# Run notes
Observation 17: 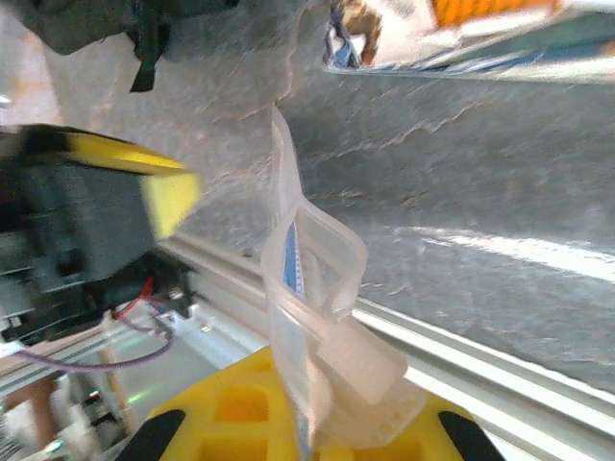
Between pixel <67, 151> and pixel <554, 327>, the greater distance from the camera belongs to pixel <67, 151>.
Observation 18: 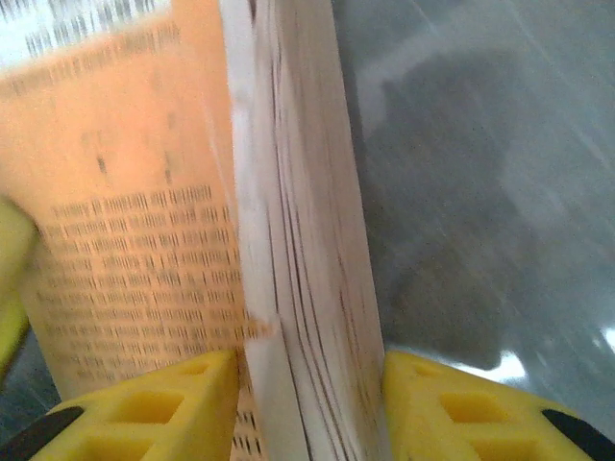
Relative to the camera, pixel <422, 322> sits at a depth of 0.097 m.
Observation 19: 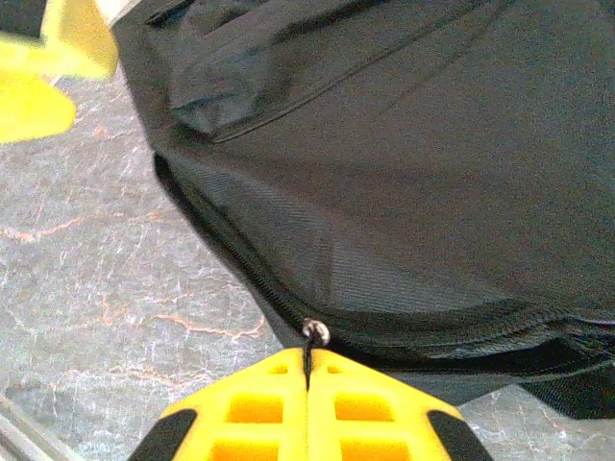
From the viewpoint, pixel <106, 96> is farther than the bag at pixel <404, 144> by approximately 0.314 m.
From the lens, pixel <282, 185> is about 0.165 m away.
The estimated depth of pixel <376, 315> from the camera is 0.132 m.
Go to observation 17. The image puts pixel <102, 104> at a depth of 0.433 m.
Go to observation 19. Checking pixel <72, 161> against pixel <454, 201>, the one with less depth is pixel <454, 201>.
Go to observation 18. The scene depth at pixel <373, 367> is 0.086 m.
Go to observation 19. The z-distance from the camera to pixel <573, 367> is 0.128 m.
